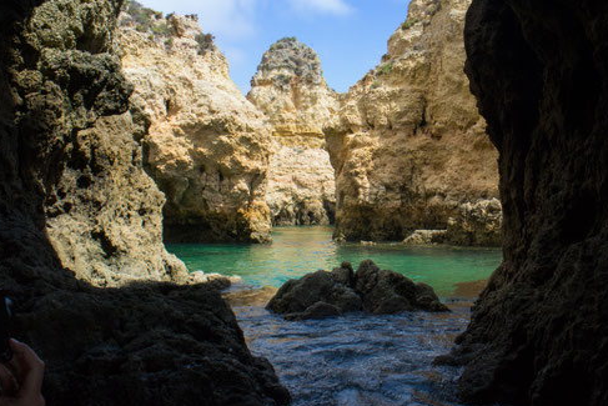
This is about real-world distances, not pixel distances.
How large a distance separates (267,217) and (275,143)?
30124 mm

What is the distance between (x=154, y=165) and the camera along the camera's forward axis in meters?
24.2

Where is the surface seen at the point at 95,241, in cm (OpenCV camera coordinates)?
(-342, 64, 798)

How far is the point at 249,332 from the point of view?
7146 mm

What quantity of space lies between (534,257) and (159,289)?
3.76 m

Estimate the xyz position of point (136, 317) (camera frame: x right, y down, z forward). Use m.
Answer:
(-1.22, 0.84, 3.52)

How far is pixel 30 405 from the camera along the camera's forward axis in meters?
1.67

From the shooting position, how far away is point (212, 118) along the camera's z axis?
25.1 meters

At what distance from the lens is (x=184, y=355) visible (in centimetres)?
325

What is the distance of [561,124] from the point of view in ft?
15.2

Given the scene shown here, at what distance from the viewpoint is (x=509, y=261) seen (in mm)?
6290

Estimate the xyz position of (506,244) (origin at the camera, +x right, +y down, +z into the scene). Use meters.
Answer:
(2.89, 0.59, 6.63)

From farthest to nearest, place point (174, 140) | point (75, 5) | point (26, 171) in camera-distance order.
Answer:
point (174, 140)
point (75, 5)
point (26, 171)

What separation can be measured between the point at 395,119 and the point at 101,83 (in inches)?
862

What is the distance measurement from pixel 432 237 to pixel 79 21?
2015 centimetres

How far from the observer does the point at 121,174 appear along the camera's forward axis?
9344 mm

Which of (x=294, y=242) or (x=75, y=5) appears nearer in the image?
(x=75, y=5)

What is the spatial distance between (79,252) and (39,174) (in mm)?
1742

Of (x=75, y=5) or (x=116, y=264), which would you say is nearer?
(x=75, y=5)

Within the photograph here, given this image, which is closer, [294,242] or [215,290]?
[215,290]

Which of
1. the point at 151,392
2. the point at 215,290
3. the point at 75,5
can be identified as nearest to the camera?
the point at 151,392

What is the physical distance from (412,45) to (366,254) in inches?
544

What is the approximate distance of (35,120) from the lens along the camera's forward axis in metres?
5.53
